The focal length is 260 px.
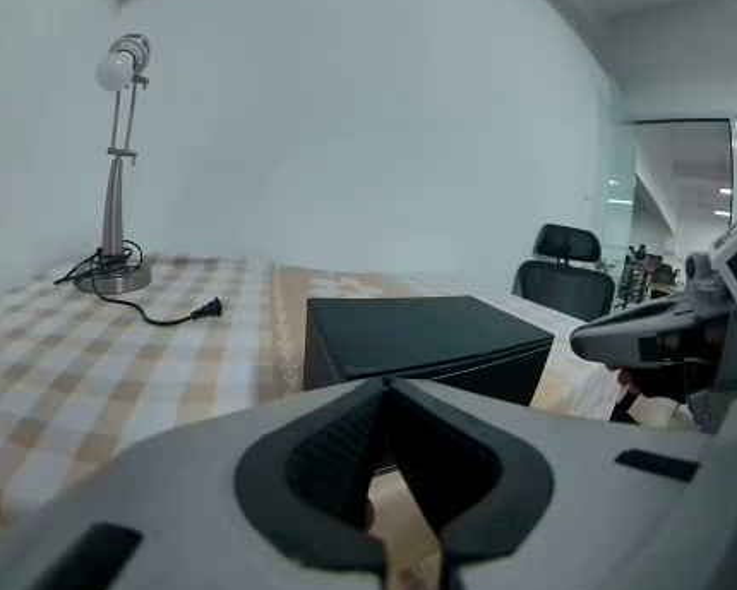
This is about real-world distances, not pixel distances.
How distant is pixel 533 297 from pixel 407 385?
4.182 feet

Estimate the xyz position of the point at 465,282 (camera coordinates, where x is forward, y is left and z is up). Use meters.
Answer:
(0.837, -0.326, 0.039)

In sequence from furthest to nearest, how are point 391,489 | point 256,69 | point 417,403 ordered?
1. point 256,69
2. point 391,489
3. point 417,403

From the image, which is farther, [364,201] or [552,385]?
[364,201]

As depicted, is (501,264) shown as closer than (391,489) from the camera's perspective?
No

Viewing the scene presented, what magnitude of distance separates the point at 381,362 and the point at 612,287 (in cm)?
148.4

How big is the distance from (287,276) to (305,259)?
111 millimetres

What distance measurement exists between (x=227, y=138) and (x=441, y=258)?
2.561ft

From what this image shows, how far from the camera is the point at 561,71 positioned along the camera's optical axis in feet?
2.92

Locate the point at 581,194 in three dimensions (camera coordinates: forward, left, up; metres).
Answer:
(1.230, -1.330, 0.584)

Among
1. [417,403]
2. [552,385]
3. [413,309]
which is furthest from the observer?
[552,385]

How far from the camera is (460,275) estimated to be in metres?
0.95

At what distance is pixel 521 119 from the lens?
87.1 cm

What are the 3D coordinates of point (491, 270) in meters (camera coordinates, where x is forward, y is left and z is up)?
(1.045, -0.530, 0.098)

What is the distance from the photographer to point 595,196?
4.315ft

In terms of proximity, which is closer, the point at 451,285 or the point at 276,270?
the point at 276,270

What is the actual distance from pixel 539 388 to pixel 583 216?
1.65m

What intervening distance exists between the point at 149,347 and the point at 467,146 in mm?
1029

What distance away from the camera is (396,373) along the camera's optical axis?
15.0 cm

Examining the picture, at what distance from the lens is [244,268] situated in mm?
619

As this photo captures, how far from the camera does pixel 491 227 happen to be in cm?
97.2

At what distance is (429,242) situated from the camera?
87.0 cm

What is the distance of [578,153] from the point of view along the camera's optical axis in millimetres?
1117
